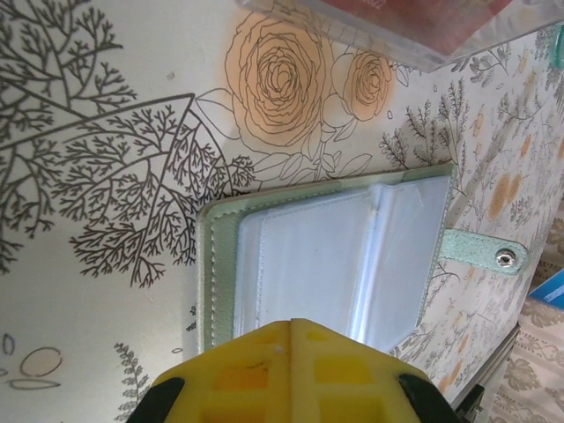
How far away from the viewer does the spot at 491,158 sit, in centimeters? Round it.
roughly 24 cm

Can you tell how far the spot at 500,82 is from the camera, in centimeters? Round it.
roughly 21 cm

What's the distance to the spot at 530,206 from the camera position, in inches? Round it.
roughly 15 in

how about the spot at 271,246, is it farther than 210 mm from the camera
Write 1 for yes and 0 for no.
0

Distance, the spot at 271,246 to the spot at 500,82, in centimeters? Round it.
roughly 20 cm

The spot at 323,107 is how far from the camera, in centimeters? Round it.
roughly 11 cm

